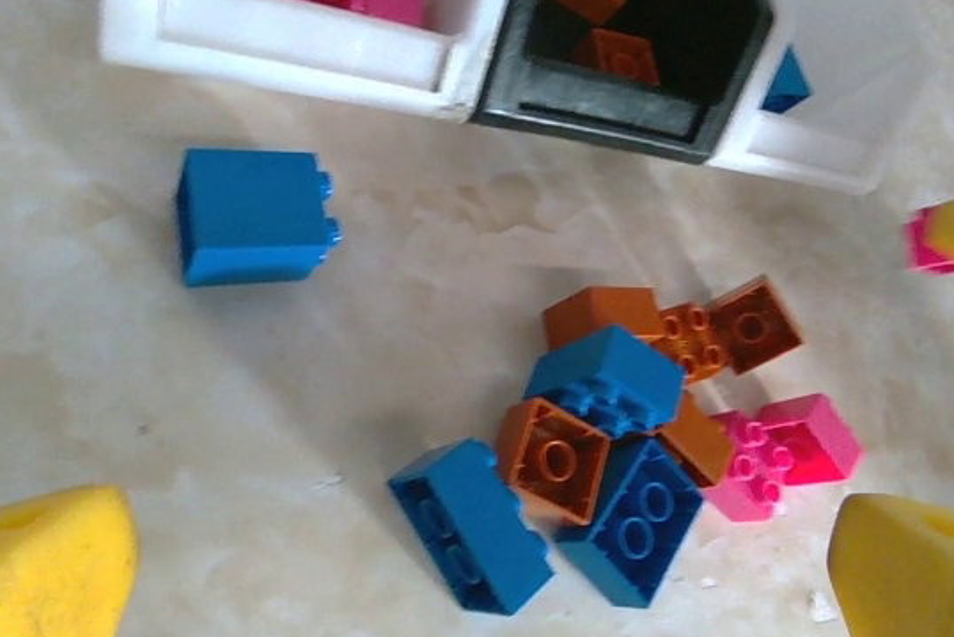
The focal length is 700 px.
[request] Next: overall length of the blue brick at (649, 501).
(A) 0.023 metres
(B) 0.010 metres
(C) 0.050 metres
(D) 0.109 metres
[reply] (C) 0.050 metres
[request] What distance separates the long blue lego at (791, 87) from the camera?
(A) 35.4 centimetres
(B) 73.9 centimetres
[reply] (A) 35.4 centimetres
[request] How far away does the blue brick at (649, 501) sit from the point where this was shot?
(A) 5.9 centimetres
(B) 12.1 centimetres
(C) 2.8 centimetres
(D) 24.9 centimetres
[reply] (D) 24.9 centimetres
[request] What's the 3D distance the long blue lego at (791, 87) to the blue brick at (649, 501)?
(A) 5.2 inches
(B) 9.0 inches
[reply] (B) 9.0 inches
